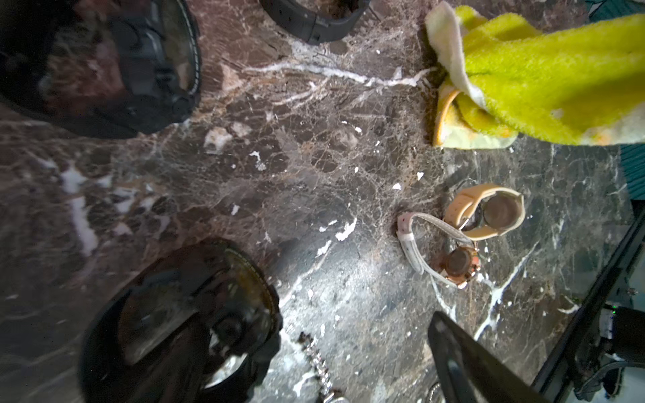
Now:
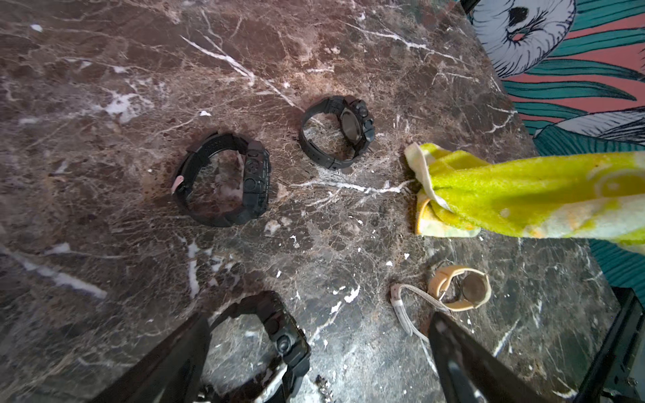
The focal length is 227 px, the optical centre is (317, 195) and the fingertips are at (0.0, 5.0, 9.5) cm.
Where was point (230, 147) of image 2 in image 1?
out of view
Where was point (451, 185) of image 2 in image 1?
[490, 70]
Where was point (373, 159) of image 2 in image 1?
[379, 31]
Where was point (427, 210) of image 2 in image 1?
[451, 110]
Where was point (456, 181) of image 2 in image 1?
[500, 61]
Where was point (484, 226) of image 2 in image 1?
[528, 130]
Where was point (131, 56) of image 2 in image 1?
out of view
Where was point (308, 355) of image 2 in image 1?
[277, 330]
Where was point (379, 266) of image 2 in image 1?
[383, 191]
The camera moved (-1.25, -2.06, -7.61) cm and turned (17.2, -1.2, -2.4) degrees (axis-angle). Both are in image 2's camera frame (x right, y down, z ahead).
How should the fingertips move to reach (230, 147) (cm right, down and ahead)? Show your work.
Match in image 1: out of view, so can't triangulate
Depth ~ 20.6 cm
Right of the camera ~ -7.8 cm
Down from the camera ~ -4.0 cm
Offset = (right, down, depth) - fingertips = (-7.8, -4.0, 20.6) - (0.0, 5.0, 9.5) = (-7.8, -9.0, 11.1) cm
Would the fingertips close on that exact spot? no
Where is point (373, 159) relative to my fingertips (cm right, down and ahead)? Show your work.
Match in image 1: (379, 31)
Lens distortion: small, but non-square pixels can throw off triangulation
Depth ~ 29.1 cm
Right of the camera ~ 7.2 cm
Down from the camera ~ -4.4 cm
Offset = (right, down, depth) - fingertips = (7.2, -4.4, 29.1) - (0.0, 5.0, 9.5) = (7.2, -9.4, 19.6) cm
Would the fingertips close on that exact spot? no
